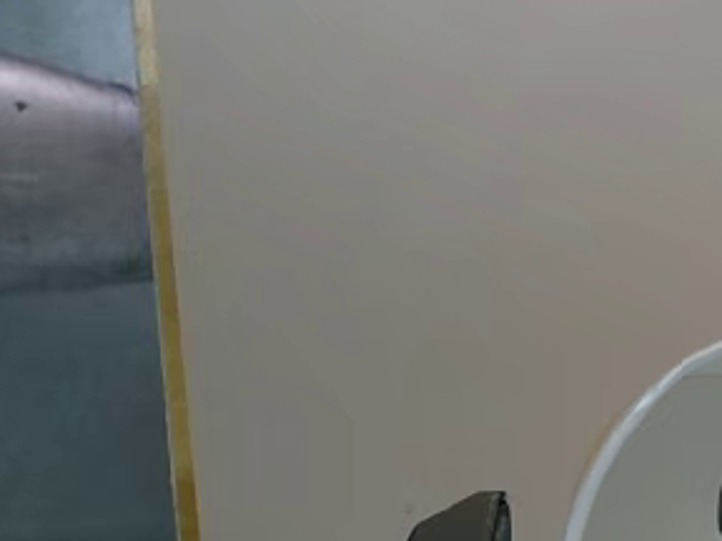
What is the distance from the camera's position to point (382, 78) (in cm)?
21.1

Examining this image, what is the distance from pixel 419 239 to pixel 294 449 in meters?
0.051

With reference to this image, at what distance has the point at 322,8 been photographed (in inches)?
8.35

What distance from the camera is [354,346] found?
0.683 ft

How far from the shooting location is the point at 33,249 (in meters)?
0.360

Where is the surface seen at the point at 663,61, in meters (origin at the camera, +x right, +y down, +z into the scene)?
(0.063, -0.044, 0.205)

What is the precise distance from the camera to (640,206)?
0.204 meters

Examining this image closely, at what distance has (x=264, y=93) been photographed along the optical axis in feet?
0.697

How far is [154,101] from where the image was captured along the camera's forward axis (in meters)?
0.214

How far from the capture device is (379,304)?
0.208m

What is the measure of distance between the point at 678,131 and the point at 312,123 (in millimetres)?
76

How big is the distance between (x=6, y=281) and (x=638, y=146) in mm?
245

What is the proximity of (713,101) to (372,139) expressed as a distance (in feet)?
0.235

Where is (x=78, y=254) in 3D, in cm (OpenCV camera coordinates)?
(-9.7, -0.5, 36.7)

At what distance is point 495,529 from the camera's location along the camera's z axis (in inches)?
3.37

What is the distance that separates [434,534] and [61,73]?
1.058 ft

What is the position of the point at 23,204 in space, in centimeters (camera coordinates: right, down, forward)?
(-11.1, -2.1, 35.4)
